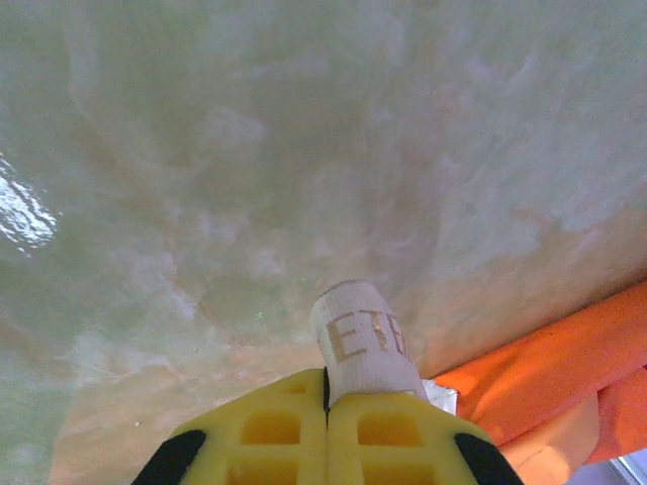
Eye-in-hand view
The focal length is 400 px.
The 3D distance between the point at (36, 42) and the point at (562, 107) comes to 14.5 centimetres.
The point at (438, 138) and the point at (33, 270) differ in depth, and the closer of them is the point at (33, 270).
Looking through the camera, the point at (116, 326) is about 12.2 centimetres away.
Of the point at (36, 42) and the point at (631, 86), the more distant from the viewpoint is the point at (631, 86).
Along the camera's viewing axis, the point at (309, 245) is 13.1 centimetres out.
The point at (33, 270) and the point at (116, 326) are 3.3 centimetres apart.
The distance from the camera to the point at (562, 107) is 13.2 centimetres.
The Euclidean distance from the point at (309, 245) to the point at (631, 86) measures 12.6 centimetres.
